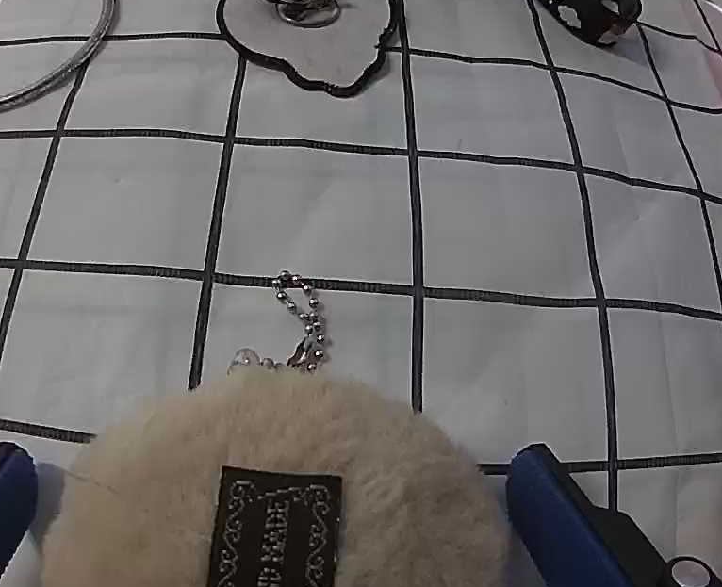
please estimate depth for the beige fluffy pompom keychain at pixel (276, 566)
In centimetres, please. A rough figure will do. Digits only.
Answer: 7
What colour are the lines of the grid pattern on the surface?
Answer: Black or dark grey
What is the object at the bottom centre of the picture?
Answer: It is a fluffy beige pompom with a dark label and a beaded metal chain.
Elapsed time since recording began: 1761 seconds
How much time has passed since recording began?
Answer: 1761 seconds have passed since recording began.
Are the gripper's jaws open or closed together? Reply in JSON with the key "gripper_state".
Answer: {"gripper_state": "open"}
